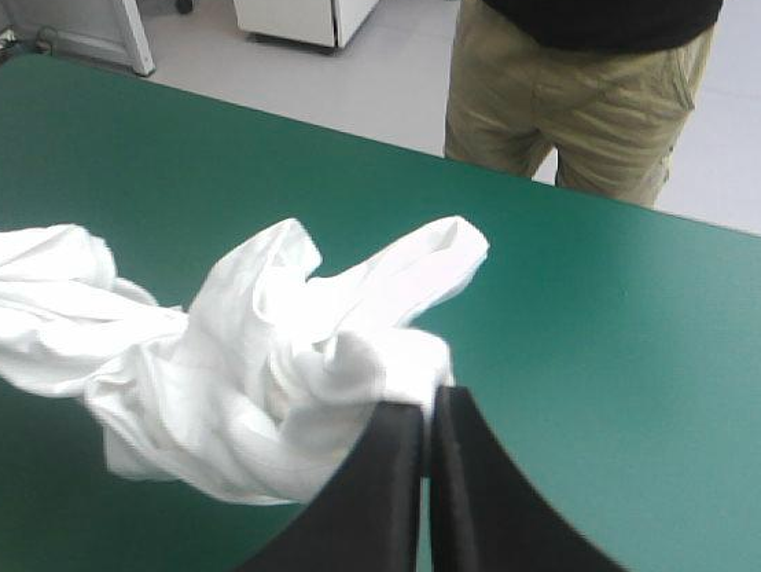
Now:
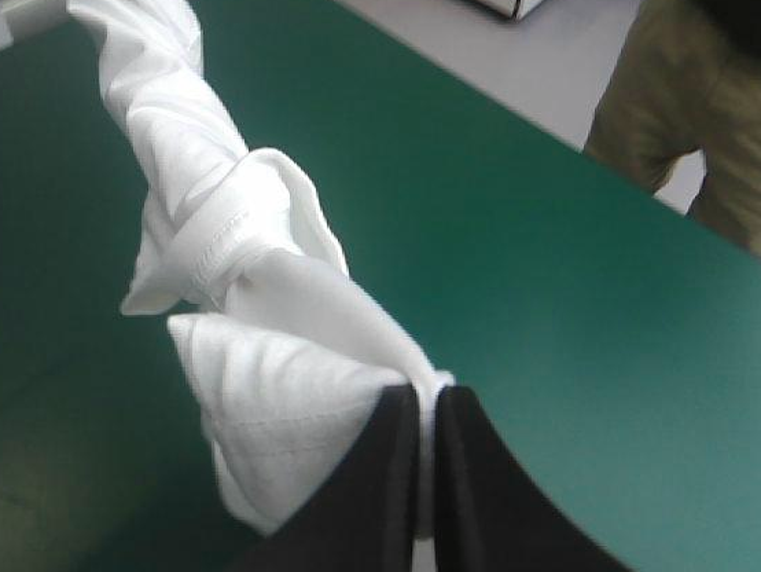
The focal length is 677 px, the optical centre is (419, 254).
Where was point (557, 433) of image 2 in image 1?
hidden
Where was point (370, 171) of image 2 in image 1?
[191, 229]
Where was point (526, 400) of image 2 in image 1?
hidden
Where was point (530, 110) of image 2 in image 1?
[377, 130]
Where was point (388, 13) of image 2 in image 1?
[213, 75]
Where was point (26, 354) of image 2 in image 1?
out of view
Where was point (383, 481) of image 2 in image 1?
on the gripper
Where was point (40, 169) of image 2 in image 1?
out of view
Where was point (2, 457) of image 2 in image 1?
out of view
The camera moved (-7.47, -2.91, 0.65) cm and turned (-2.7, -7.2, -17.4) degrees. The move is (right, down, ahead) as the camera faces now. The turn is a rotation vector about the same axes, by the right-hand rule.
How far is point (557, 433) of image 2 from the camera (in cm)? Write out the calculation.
Same point in image 1: hidden, so can't triangulate
Estimated depth ~ 59.1 cm
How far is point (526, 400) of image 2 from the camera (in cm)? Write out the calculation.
Same point in image 1: hidden, so can't triangulate
Estimated depth ~ 60.6 cm
